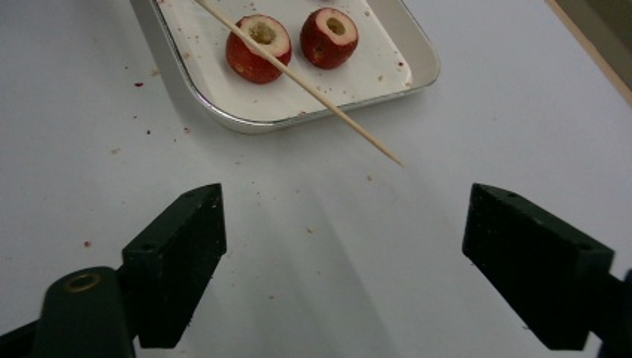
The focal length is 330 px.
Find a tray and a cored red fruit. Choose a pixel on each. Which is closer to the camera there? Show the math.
Tray: at (391, 67), depth ≈ 20.4 cm
Cored red fruit: at (330, 30), depth ≈ 16.6 cm
Comparison: 16.6 < 20.4
Closer: cored red fruit
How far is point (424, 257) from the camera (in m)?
0.159
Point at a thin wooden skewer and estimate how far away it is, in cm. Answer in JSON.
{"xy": [266, 55], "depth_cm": 14.3}
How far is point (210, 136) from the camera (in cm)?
14.5
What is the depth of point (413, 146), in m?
0.187
